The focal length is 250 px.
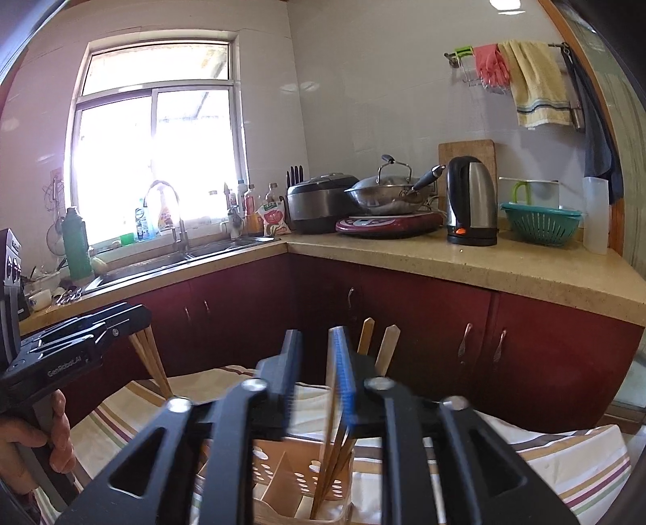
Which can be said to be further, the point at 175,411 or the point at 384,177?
the point at 384,177

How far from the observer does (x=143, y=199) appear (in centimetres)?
100.6

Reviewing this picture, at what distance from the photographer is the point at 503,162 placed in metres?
0.656

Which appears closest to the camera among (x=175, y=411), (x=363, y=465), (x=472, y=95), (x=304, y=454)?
(x=175, y=411)

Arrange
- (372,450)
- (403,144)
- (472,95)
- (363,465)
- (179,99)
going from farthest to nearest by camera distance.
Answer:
(179,99), (403,144), (472,95), (372,450), (363,465)

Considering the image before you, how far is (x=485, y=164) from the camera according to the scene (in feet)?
2.274

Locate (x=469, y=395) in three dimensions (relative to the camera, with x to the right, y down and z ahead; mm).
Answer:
(357, 274, 442)

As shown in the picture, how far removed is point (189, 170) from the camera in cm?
122.8

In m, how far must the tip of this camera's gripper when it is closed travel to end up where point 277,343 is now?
0.871

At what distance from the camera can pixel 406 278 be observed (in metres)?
0.531

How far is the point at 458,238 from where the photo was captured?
21.65 inches

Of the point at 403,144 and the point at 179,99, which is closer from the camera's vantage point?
the point at 403,144

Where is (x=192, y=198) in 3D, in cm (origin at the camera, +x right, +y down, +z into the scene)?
(-71.5, -45.5, 126.0)

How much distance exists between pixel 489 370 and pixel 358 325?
0.400m

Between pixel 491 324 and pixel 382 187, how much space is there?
53.6 cm

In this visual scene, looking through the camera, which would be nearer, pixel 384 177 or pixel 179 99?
pixel 384 177

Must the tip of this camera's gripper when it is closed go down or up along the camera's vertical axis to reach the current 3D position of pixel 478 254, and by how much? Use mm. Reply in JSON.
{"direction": "up", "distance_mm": 86}

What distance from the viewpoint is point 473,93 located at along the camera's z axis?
627mm

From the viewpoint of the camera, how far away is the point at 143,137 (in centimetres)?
101.1

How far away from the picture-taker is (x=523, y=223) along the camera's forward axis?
498 mm

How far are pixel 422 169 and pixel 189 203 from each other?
1.243 meters

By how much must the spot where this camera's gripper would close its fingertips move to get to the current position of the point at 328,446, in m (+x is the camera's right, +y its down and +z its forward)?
(0.008, 0.085, 0.018)

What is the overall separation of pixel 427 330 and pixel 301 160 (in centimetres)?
142.3

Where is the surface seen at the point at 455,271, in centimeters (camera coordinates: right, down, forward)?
(26.9, -0.9, 42.3)

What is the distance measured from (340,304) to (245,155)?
3.648ft

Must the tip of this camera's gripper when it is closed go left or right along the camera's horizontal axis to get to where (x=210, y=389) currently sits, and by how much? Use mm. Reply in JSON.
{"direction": "left", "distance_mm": 222}

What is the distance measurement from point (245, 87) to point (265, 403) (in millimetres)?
1751
